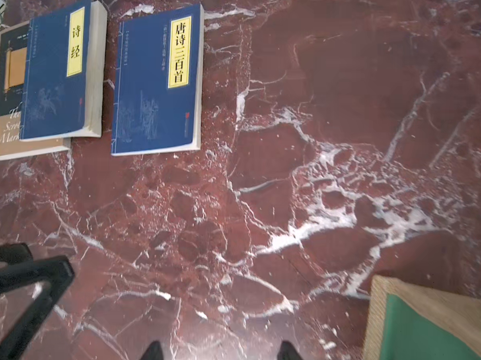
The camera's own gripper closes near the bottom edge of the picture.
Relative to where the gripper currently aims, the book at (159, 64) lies eight centimetres left and eight centimetres up.
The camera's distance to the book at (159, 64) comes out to thirty-seven centimetres.
